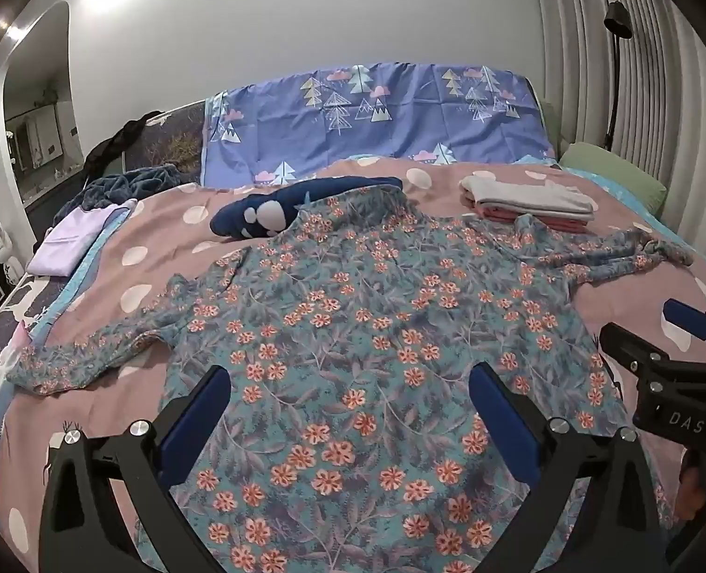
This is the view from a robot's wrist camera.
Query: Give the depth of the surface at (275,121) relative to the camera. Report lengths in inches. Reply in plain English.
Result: The z-distance from the camera to the surface at (275,121) is 38.3 in.
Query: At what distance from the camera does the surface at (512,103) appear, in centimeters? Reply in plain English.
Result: The surface at (512,103) lies at roughly 95.0 cm from the camera.
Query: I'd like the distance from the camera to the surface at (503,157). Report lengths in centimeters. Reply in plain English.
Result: The depth of the surface at (503,157) is 96.5 cm.
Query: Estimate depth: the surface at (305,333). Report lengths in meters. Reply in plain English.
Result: Looking through the camera, the surface at (305,333) is about 0.283 m away.
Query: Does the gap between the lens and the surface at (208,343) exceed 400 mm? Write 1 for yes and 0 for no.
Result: 0
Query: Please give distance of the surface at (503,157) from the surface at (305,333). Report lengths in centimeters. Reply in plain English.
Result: The straight-line distance between the surface at (503,157) and the surface at (305,333) is 111.0 cm.
